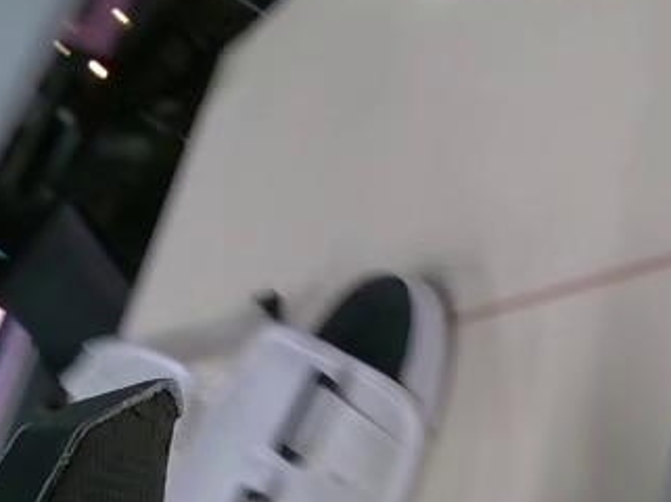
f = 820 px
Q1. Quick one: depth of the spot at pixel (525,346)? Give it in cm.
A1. ~29 cm.

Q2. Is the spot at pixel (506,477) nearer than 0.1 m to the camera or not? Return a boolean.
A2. False

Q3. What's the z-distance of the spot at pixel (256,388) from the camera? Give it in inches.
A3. ~12 in.

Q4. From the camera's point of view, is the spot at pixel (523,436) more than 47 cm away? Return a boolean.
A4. False

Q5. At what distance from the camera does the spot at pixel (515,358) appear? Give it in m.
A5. ~0.29 m.

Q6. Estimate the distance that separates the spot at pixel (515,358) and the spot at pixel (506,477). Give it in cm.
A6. ~4 cm.

